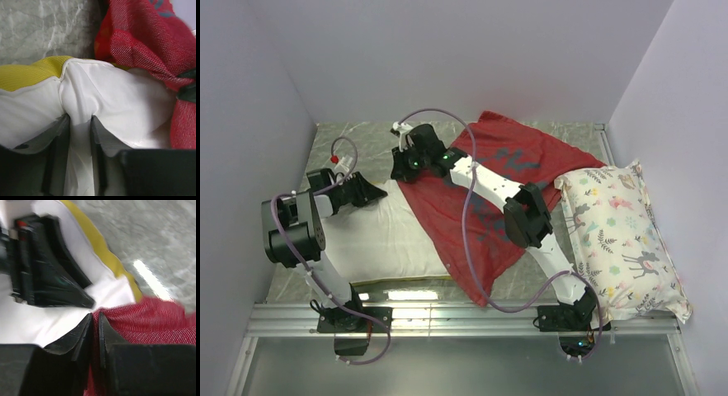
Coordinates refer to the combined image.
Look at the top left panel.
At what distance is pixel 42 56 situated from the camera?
17.7cm

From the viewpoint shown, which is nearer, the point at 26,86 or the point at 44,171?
the point at 44,171

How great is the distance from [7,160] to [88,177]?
0.109 metres

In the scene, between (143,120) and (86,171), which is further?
(143,120)

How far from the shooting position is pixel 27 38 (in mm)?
164

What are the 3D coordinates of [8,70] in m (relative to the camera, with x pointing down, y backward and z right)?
(-0.020, -0.114, -0.066)

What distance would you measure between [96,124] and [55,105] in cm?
4.1

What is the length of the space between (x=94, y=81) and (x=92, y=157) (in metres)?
0.069

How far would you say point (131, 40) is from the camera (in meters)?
0.190

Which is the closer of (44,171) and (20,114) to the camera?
(44,171)

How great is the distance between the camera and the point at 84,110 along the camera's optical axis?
137mm

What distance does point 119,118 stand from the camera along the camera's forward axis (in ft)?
0.549

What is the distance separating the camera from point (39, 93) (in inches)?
4.83

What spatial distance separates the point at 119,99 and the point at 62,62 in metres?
0.070

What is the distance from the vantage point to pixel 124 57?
0.183 metres

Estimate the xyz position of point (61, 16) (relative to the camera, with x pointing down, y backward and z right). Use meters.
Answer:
(-0.107, -0.204, -0.047)

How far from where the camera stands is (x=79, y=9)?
0.764 ft
